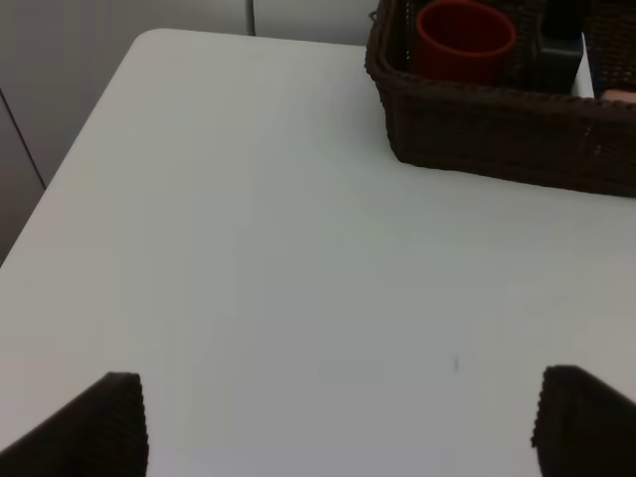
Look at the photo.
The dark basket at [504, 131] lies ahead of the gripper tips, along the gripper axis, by 36 cm.
